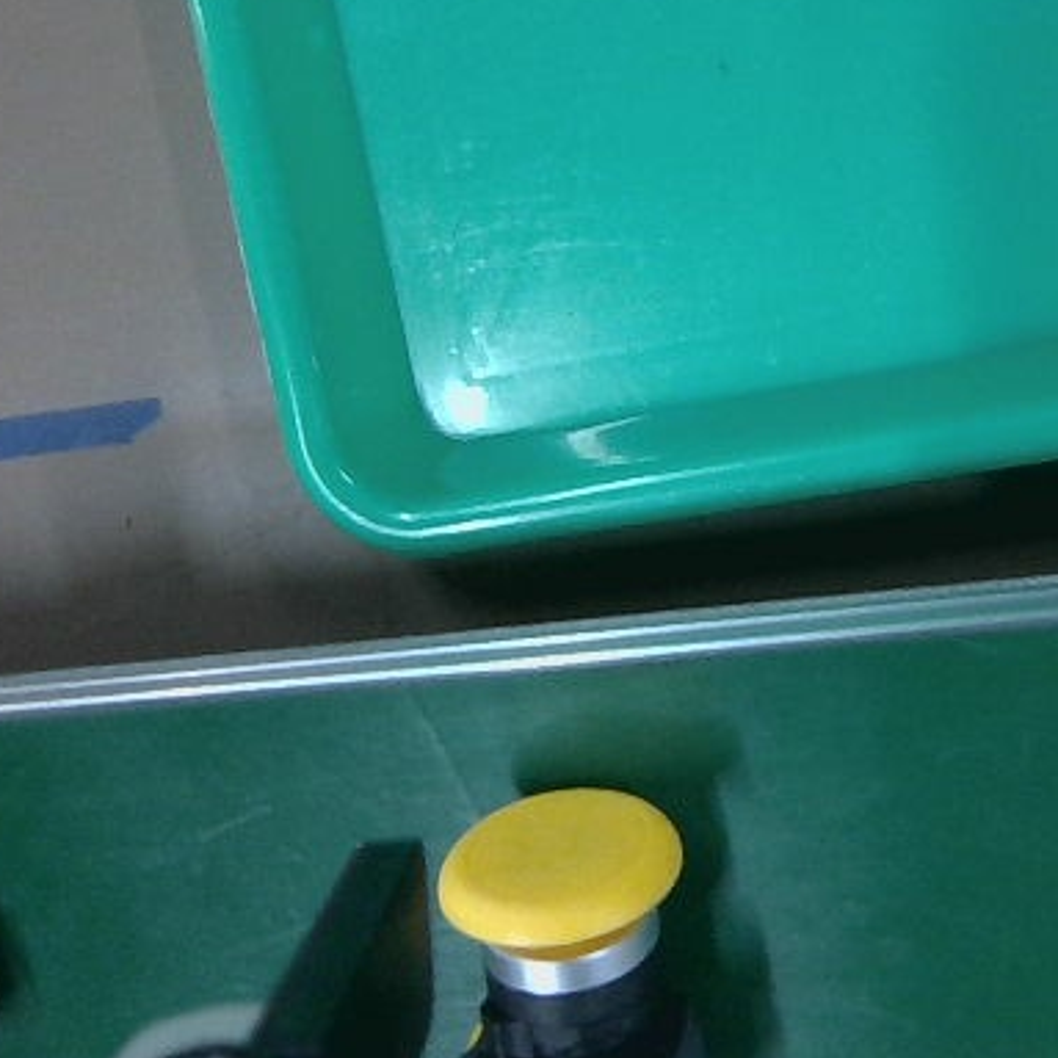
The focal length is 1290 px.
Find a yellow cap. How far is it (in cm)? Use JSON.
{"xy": [559, 871], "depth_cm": 21.0}
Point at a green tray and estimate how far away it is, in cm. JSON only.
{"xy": [744, 122], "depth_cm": 27.1}
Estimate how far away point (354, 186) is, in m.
0.281
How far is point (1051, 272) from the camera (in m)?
0.264
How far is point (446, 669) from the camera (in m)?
0.227
